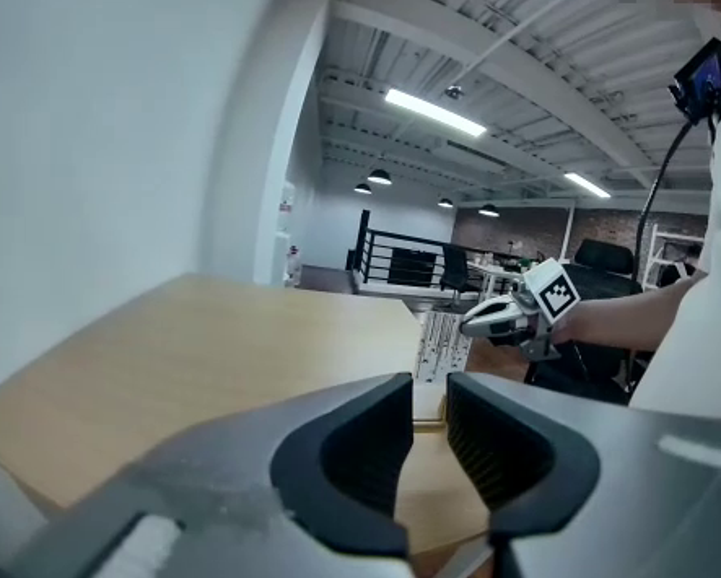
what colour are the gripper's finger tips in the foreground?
Black
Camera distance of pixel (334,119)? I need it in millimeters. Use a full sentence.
As far as I can tell, pixel (334,119) is 4175 mm from the camera.
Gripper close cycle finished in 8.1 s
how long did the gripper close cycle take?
The gripper close cycle took 8.1 s.
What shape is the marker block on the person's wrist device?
Roughly a cube
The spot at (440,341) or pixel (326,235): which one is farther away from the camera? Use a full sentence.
Between the spot at (440,341) and pixel (326,235), the greater distance from the camera belongs to pixel (326,235).
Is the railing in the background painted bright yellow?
No, the railing in the background is black.
